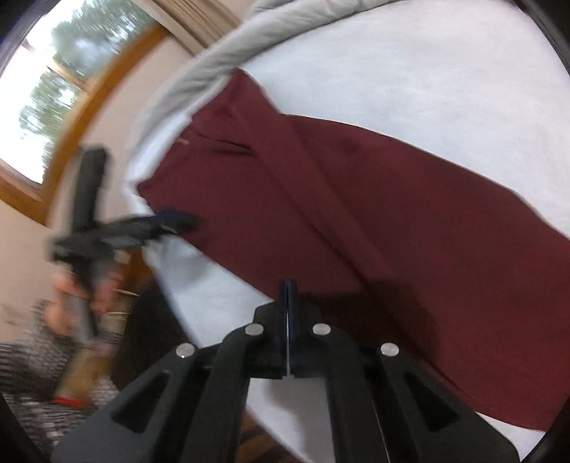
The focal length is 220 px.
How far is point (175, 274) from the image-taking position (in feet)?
0.921

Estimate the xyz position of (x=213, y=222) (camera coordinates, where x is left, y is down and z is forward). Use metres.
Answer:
(0.086, -0.016, 0.253)

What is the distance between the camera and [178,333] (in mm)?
234

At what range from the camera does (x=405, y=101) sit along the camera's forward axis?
19.9 cm

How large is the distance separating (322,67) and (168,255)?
422mm

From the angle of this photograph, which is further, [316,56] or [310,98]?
[316,56]

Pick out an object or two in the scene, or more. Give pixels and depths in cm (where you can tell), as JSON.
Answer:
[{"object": "pants", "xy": [356, 196], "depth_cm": 17.8}, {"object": "window", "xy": [42, 89]}]

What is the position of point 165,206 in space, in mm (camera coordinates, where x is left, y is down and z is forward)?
(201, -48, 326)

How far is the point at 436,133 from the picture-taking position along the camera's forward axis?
0.544 feet

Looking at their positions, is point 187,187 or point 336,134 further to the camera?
point 187,187

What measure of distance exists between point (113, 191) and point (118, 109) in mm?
526

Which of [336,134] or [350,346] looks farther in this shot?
[336,134]

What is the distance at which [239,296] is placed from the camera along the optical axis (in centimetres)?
21.2

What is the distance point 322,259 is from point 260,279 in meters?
0.061

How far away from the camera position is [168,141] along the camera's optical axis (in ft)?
1.568

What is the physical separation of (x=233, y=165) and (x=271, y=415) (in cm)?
29.2

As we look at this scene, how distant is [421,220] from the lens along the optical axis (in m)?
0.144

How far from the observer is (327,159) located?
20.4 centimetres
